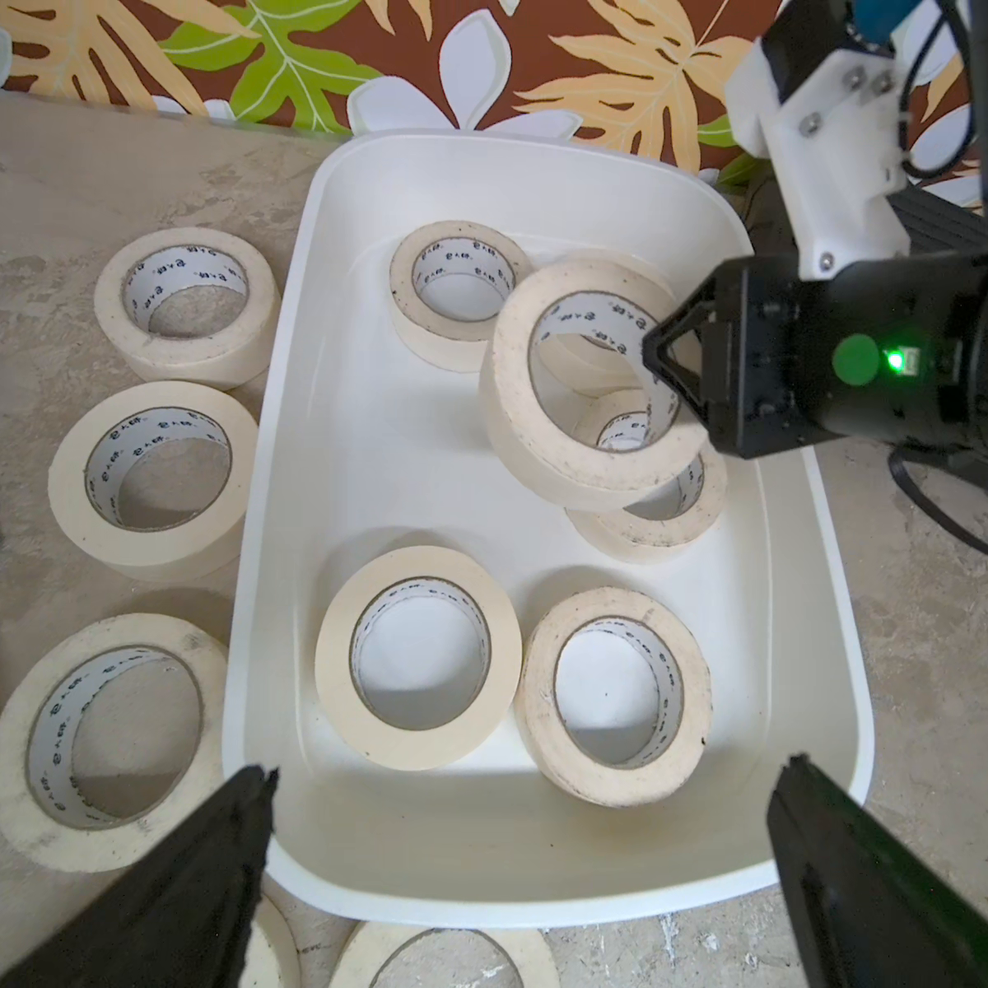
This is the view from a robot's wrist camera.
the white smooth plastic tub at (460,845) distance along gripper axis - 12.2 centimeters
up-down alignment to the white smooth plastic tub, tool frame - down: 20.8 centimeters
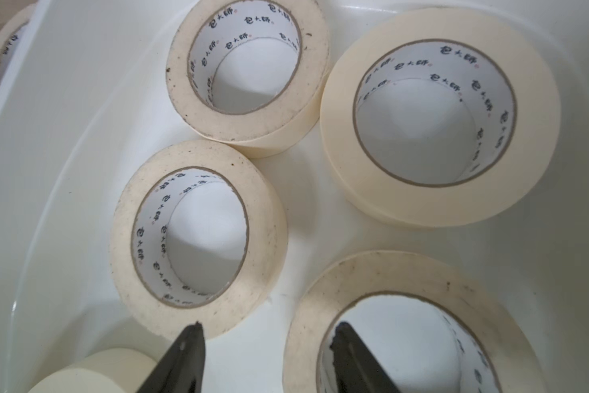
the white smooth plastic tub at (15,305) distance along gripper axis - 6.0 centimeters
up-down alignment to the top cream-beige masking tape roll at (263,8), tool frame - up: 10.7 centimeters
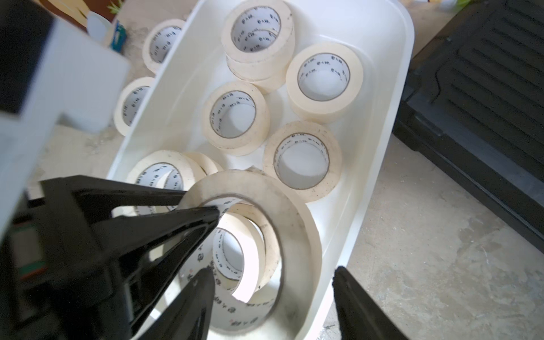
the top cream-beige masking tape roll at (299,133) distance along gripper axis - 22.0 centimeters
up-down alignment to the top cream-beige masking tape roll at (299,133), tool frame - up: 0.4 centimeters
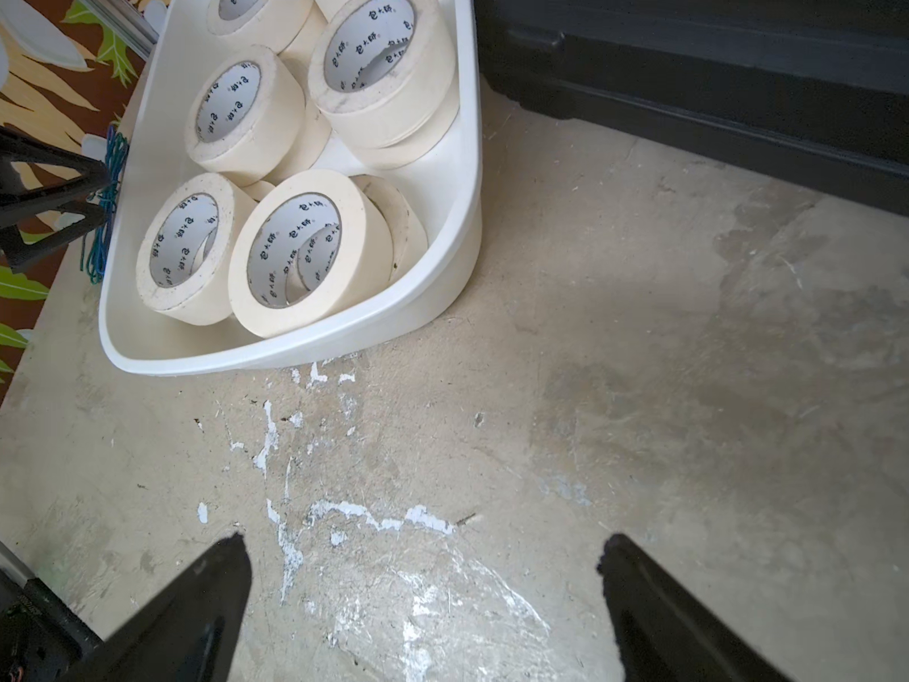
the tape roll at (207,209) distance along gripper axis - 26.2 centimeters
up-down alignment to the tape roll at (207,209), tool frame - up: 3.7 centimeters
